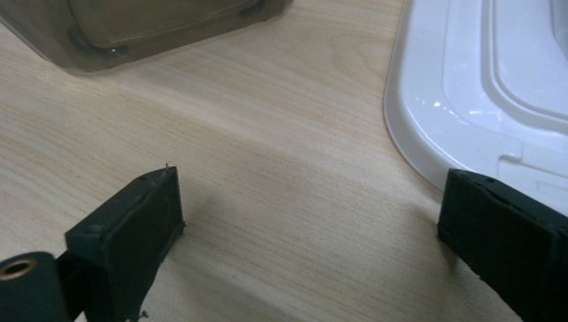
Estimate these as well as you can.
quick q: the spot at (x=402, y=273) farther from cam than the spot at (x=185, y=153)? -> Nope
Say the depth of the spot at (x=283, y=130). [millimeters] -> Around 118 mm
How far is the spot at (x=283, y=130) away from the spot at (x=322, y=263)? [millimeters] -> Around 53 mm
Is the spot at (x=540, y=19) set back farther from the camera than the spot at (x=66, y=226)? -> Yep
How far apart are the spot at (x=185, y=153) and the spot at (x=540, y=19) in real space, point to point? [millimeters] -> Around 168 mm
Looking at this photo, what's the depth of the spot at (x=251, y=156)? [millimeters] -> Around 113 mm
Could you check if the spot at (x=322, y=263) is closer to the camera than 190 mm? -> Yep
